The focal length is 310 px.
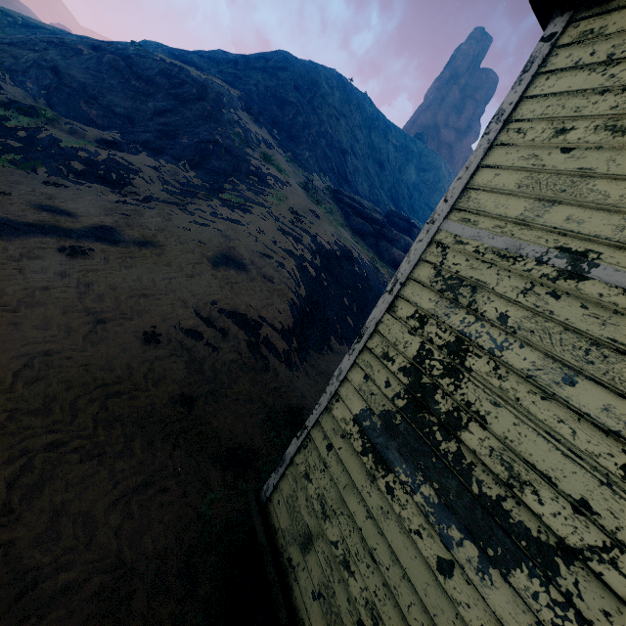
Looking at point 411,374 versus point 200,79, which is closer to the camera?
point 411,374

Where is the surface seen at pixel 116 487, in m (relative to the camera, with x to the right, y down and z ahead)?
(-2.75, 2.44, 4.38)

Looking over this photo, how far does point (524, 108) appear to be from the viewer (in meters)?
2.77

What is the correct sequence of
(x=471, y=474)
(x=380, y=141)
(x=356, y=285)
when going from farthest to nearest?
(x=380, y=141), (x=356, y=285), (x=471, y=474)

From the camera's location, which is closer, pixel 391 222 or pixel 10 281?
pixel 10 281

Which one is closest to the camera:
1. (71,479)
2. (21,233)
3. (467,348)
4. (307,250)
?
(467,348)

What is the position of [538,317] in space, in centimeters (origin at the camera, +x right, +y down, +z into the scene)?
(159, 3, 221)

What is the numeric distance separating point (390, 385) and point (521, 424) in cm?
114

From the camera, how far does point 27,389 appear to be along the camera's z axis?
4938 mm

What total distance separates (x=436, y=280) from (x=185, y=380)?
6.02 metres

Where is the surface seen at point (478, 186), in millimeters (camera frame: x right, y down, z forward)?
(1536, -1174, 2900)

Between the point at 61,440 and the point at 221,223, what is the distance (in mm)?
11208

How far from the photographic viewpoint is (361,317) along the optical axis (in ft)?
56.2

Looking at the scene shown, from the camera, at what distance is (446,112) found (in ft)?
247

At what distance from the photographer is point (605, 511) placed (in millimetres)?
1673

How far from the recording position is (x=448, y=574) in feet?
7.13

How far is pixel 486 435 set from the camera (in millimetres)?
2246

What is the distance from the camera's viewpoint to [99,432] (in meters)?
4.98

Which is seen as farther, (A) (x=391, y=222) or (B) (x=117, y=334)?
(A) (x=391, y=222)

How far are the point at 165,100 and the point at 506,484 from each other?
97.5 ft

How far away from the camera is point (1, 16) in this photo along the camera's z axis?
32094 mm

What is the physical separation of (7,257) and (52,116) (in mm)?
16174

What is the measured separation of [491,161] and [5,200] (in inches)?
521
